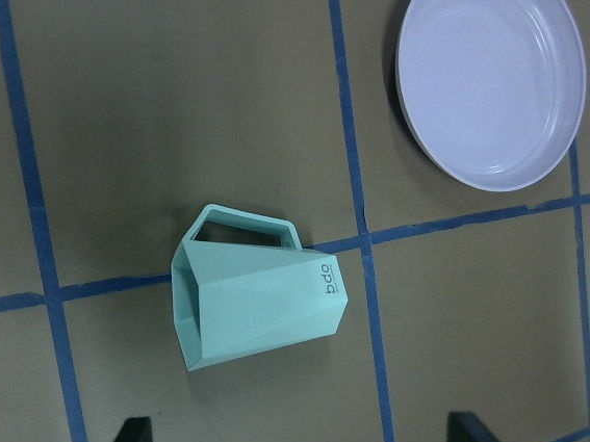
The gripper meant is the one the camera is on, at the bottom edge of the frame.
[request] sideways + vertical offset from gripper axis to the plate at (491, 70)
A. left by 19.1 centimetres, down by 18.7 centimetres
B. right by 19.1 centimetres, up by 18.7 centimetres
C. left by 19.1 centimetres, up by 18.7 centimetres
D. right by 19.1 centimetres, down by 18.7 centimetres
[reply] B. right by 19.1 centimetres, up by 18.7 centimetres
[request] For this image, determine the depth of the plate at (491, 70).
A. 28.5 centimetres
B. 42.7 centimetres
[reply] B. 42.7 centimetres
